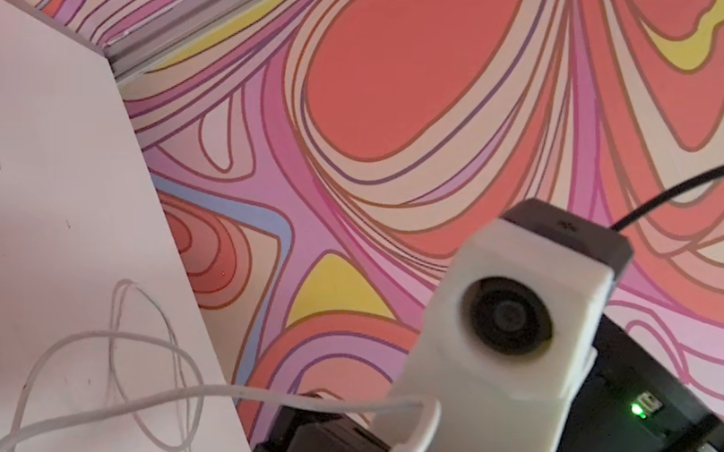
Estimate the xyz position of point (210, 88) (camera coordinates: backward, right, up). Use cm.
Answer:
(-68.4, -17.9, 15.1)

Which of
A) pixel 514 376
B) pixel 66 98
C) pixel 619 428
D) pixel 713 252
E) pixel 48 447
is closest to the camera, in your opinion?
pixel 514 376

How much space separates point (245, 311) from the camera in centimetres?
67.2

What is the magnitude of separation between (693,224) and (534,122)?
0.16m

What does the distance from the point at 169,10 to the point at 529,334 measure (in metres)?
0.61

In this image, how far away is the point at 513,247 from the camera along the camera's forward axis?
0.16 metres

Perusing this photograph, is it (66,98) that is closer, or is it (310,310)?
(66,98)

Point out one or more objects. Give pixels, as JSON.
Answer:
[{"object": "white cable", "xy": [80, 420]}]

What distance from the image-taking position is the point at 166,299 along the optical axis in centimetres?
52.7

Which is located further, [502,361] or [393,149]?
[393,149]

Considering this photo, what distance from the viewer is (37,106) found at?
1.364ft

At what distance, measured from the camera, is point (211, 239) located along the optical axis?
67.8 cm

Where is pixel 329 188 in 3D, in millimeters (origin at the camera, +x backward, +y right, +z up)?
(-670, -42, 38)

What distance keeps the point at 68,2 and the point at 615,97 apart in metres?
0.53

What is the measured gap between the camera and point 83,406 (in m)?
0.34

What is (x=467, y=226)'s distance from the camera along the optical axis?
2.169 ft

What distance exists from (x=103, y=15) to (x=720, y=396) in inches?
26.96

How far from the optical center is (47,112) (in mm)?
429
